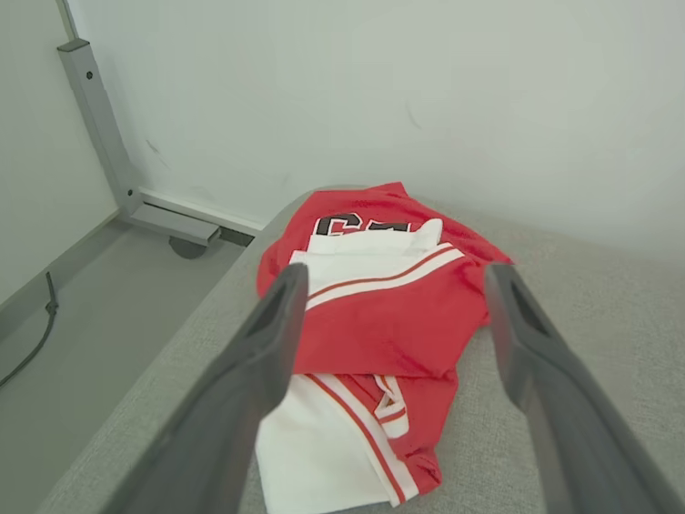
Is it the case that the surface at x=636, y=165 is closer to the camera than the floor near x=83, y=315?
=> yes
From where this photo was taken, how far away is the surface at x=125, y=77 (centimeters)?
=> 72 centimeters
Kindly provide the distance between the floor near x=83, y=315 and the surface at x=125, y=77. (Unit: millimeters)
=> 391 millimeters
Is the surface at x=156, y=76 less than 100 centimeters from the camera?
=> yes
